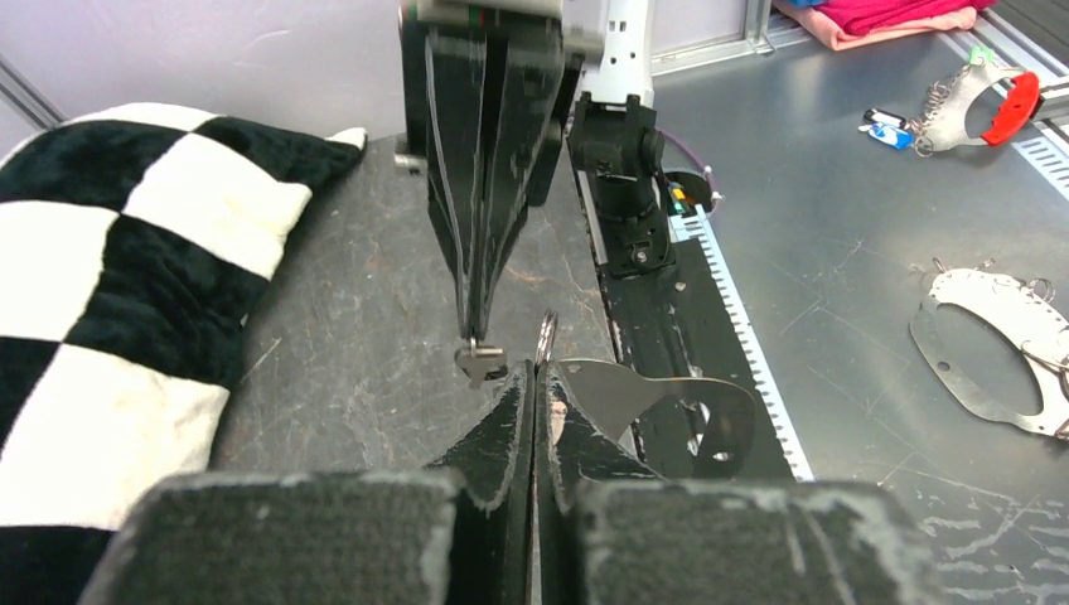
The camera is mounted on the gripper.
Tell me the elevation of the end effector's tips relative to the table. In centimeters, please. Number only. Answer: 33.0
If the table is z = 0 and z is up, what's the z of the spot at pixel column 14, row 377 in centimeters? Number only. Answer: 16.4
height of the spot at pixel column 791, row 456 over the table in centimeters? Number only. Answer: 0.0
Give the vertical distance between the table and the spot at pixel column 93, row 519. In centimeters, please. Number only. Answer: 10.7
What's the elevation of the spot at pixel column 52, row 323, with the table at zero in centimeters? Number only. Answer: 16.2
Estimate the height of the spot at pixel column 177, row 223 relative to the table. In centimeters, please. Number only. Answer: 14.0
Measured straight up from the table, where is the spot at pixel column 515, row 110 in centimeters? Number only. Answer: 33.9
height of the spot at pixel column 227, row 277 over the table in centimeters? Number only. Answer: 8.5
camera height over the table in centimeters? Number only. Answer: 45.9
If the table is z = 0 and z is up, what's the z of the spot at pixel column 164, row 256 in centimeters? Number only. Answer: 13.6
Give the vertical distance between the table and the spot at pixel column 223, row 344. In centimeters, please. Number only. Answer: 5.8
